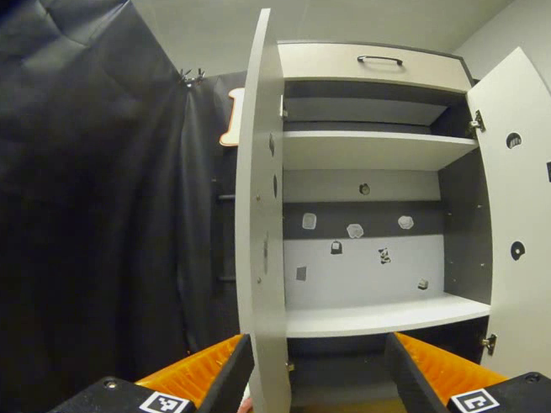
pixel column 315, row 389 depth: 20.0in
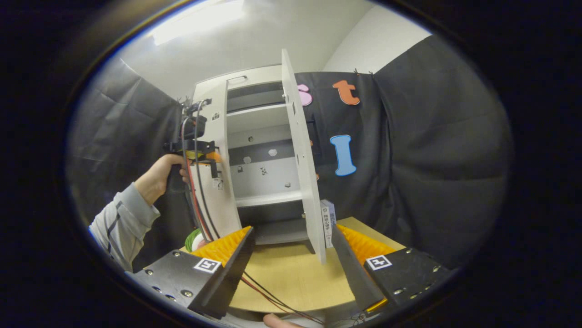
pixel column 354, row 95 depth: 35.8in
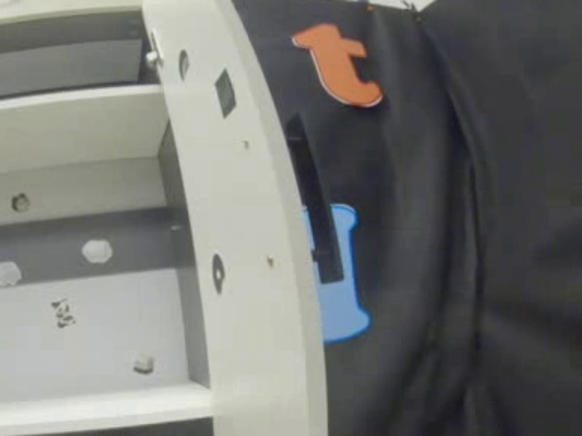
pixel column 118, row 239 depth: 30.5in
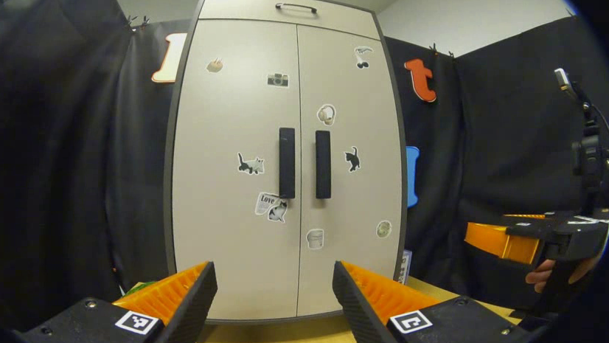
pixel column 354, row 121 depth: 18.5in
